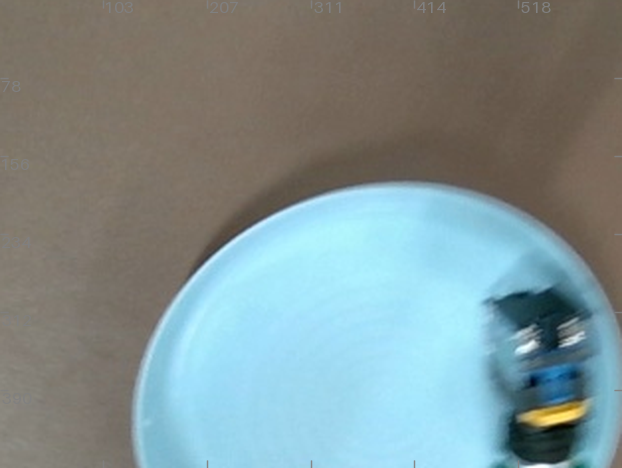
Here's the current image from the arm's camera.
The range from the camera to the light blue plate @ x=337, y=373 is 29.0 cm.
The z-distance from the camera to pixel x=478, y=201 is 26.4 cm.
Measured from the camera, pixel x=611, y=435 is 28.6 cm away.
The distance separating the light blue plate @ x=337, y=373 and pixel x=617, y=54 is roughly 15.4 cm.
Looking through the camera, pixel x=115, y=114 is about 26.6 cm away.
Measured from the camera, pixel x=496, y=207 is 26.4 cm away.
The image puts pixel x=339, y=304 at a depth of 28.3 cm.
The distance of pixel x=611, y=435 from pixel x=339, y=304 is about 12.0 cm.
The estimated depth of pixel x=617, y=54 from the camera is 27.0 cm.
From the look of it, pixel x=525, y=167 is 27.8 cm from the camera.
